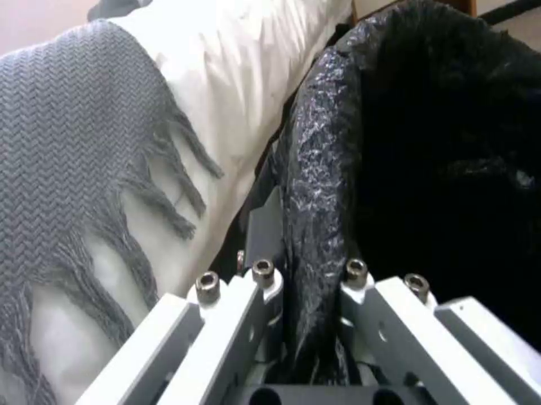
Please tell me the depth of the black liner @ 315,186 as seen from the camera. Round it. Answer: ~11 cm
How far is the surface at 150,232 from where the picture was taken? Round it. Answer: ~30 cm
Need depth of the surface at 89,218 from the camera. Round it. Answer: ~26 cm
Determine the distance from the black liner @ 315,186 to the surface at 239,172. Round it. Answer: ~36 cm
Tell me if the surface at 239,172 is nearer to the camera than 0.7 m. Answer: yes
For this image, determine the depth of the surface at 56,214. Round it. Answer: ~24 cm
